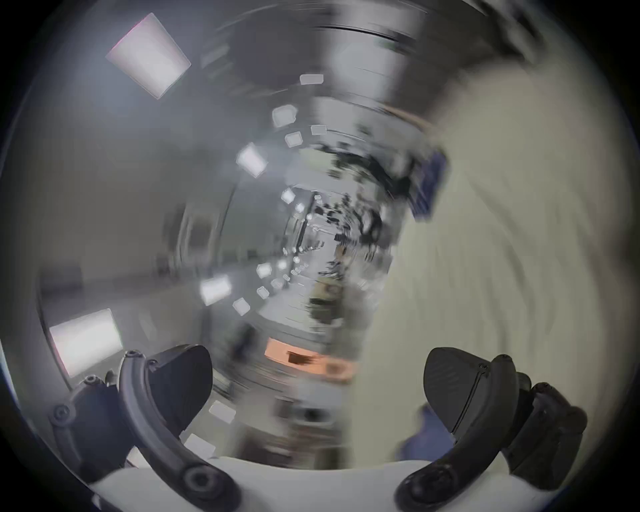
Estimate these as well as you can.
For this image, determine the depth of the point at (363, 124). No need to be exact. around 2.66 m
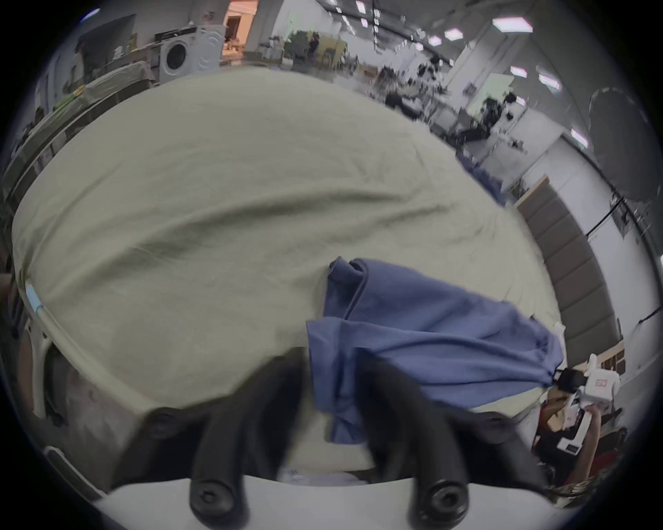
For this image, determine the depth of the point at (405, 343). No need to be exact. around 0.12 m
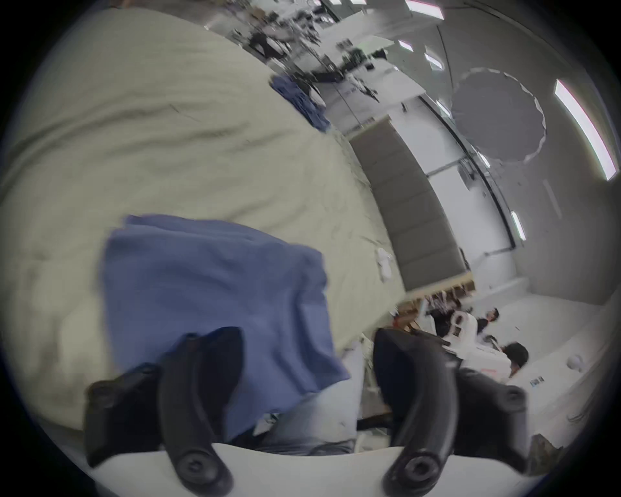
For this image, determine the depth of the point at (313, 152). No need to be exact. around 0.53 m
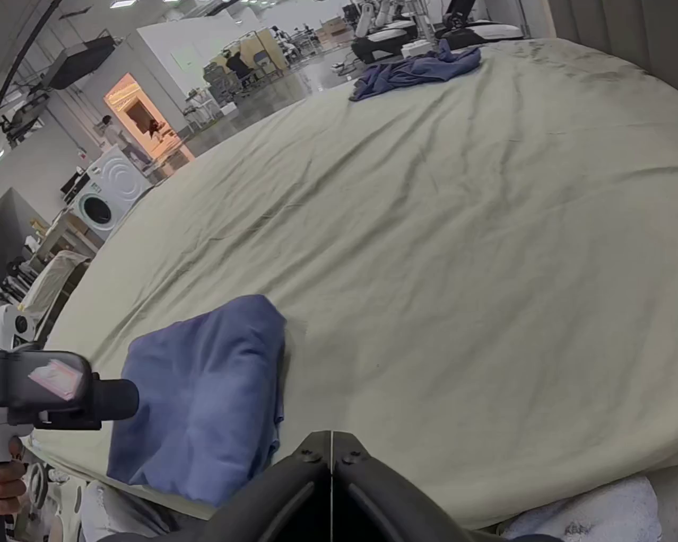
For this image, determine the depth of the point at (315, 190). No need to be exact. around 0.44 m
